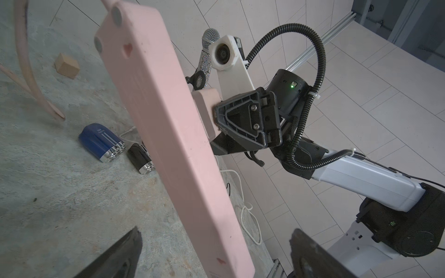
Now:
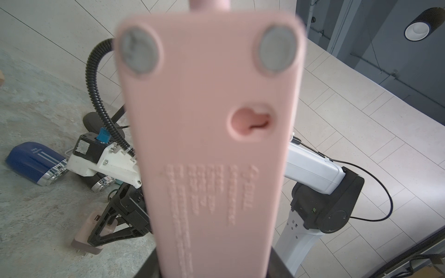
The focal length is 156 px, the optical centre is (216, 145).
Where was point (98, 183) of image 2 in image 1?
[145, 166]
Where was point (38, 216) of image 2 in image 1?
[100, 188]
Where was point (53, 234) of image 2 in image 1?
[110, 205]
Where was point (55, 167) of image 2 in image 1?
[114, 147]
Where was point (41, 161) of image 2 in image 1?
[104, 141]
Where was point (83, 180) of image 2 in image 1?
[132, 162]
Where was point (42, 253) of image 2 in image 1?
[101, 220]
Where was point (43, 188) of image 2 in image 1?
[104, 165]
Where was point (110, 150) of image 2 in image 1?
moved
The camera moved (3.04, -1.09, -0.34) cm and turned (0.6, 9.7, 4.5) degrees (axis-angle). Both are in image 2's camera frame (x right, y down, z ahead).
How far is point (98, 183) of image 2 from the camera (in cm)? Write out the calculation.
Same point in image 1: (145, 166)
Lens distortion: small
Corrected for the turn = (145, 166) rotated by (-0.6, -9.7, -4.5) degrees = (112, 177)
Disparity in x = 112 - 98 = 14 px
Pixels from centre = 112 - 216 = -104 px
Depth = (focal length · move right - pixels from centre · move ahead) / disparity = (156 · 3.04 - (-104) · (-0.34)) / 14 = (474.24 - 35.36) / 14 = 438.88 / 14 = 31.3 cm
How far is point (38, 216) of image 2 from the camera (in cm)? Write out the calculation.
Same point in image 1: (100, 188)
Lens distortion: small
Corrected for the turn = (100, 188) rotated by (-0.6, -9.7, -4.5) degrees = (57, 208)
Disparity in x = 57 - 38 = 19 px
Pixels from centre = 57 - 216 = -159 px
Depth = (focal length · move right - pixels from centre · move ahead) / disparity = (156 · 3.04 - (-159) · (-0.34)) / 19 = (474.24 - 54.06) / 19 = 420.18 / 19 = 22.1 cm
